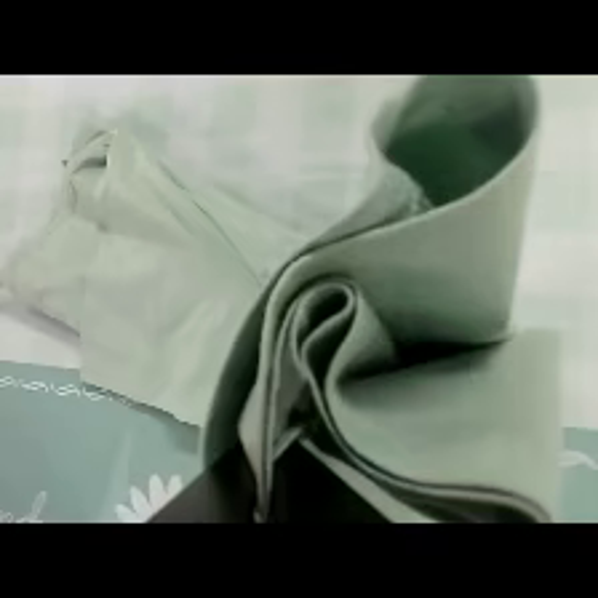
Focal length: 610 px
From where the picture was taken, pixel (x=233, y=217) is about 47.5 centimeters away.
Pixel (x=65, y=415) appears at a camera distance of 52.1 centimeters.
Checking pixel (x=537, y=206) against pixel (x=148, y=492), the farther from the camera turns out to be pixel (x=148, y=492).
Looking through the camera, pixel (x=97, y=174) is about 53.2 centimeters away.
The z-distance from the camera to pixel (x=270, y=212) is 46.8 centimeters.
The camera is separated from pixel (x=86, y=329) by 51.6 centimeters.
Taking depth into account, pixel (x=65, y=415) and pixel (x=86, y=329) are 7.5 centimeters apart.
